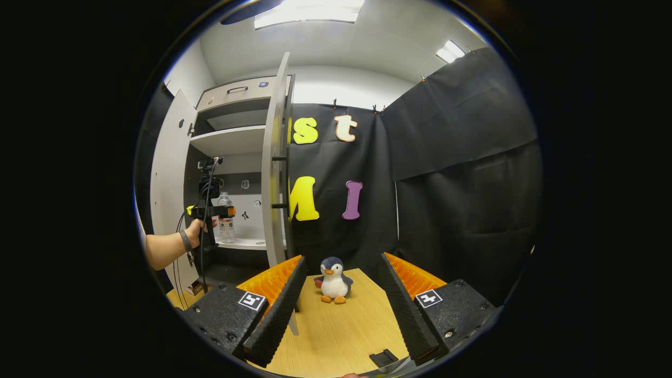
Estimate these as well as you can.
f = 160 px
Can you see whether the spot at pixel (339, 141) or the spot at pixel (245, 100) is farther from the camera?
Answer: the spot at pixel (339, 141)
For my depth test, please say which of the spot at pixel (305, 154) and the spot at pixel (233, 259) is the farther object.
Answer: the spot at pixel (305, 154)
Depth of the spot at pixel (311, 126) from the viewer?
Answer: 115.5 cm
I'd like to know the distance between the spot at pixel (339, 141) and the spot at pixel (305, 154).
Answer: 29.5 cm
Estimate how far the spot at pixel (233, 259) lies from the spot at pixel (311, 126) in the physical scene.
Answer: 115.3 cm
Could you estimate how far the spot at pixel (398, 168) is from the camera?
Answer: 122.0 cm
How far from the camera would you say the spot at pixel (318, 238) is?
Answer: 110.5 cm
